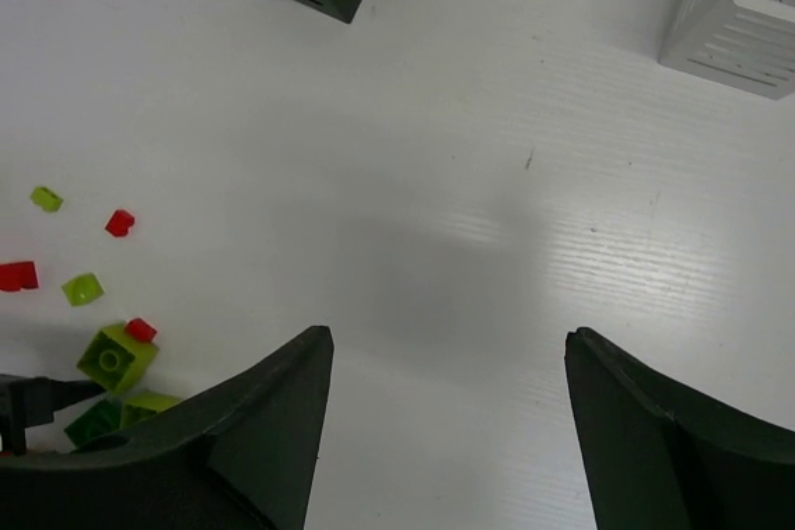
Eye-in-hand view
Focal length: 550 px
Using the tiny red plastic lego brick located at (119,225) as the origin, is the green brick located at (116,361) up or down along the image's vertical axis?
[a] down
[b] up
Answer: [a] down
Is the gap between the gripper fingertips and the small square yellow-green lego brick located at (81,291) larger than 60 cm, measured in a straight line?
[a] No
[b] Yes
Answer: [a] No
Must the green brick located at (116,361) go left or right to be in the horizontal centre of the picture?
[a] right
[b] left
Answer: [a] right
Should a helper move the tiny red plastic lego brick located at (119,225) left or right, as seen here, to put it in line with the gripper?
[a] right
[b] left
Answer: [a] right
